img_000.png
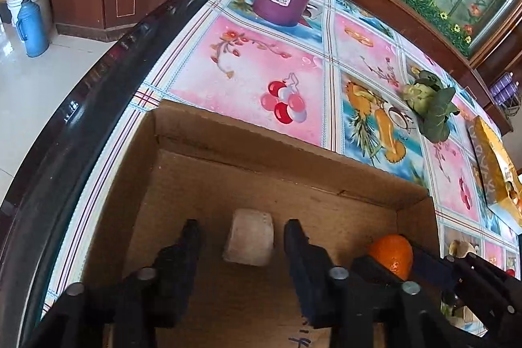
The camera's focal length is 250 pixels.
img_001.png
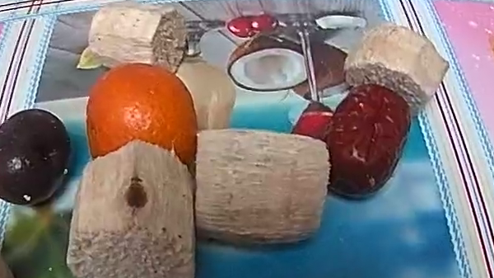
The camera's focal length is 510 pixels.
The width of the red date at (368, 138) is 2.0 centimeters.
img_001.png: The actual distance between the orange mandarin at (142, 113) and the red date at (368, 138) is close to 5.6 centimeters.
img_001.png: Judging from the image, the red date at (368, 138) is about 3.1 centimeters long.
